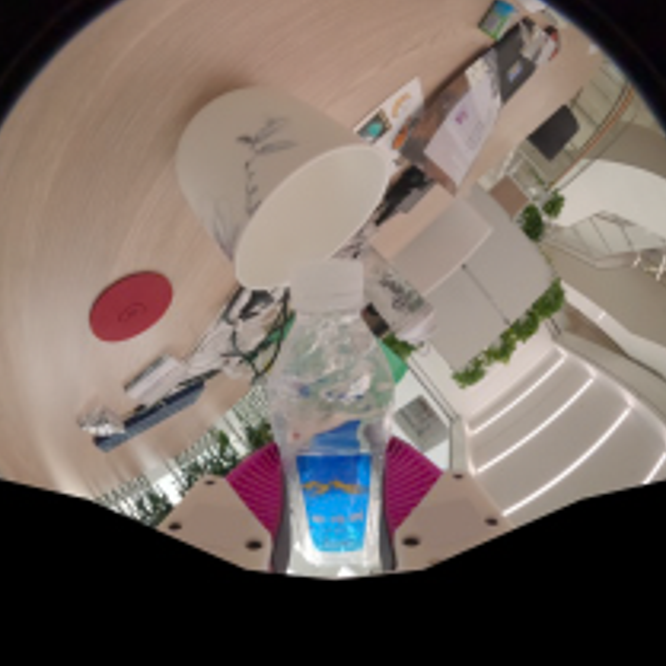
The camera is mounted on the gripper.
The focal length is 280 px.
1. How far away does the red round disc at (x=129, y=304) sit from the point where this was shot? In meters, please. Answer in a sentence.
The red round disc at (x=129, y=304) lies at roughly 0.19 m from the camera.
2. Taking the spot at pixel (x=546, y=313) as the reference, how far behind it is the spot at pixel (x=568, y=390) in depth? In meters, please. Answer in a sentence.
The difference in camera distance, the spot at pixel (x=568, y=390) minus the spot at pixel (x=546, y=313), is 2.56 m.
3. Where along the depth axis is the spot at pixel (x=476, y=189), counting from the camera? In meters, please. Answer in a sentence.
The spot at pixel (x=476, y=189) sits 2.30 m from the camera.
